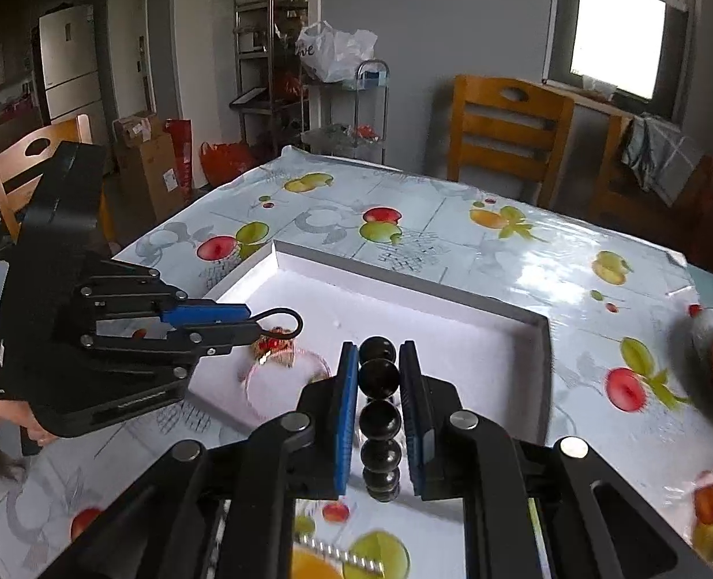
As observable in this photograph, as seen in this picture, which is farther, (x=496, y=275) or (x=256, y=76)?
(x=256, y=76)

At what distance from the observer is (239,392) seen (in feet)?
0.90

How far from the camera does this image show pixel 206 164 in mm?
2212

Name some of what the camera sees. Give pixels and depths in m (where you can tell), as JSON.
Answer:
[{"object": "fruit-print tablecloth", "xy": [495, 248], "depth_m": 0.437}, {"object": "small silver chain", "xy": [338, 556]}, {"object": "red-and-gold ornament", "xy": [273, 345], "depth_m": 0.314}]

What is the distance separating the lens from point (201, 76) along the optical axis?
1.94 meters

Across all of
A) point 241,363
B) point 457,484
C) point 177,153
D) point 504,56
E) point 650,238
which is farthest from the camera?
point 177,153

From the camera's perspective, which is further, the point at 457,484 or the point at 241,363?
the point at 241,363

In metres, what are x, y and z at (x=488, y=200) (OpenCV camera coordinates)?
(0.215, -0.143, 0.537)

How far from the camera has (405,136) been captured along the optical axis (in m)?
1.32

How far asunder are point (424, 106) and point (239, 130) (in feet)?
5.92

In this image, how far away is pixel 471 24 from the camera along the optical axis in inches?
36.98

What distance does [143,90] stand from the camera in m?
2.51

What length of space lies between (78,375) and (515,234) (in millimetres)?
503

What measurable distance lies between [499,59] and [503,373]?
117.6 cm

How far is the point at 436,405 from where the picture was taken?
3.47 inches

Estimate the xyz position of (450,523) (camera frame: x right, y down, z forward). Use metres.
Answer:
(0.060, 0.159, 0.196)

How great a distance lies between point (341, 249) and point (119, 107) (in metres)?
3.31

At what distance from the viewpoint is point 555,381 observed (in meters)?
0.28
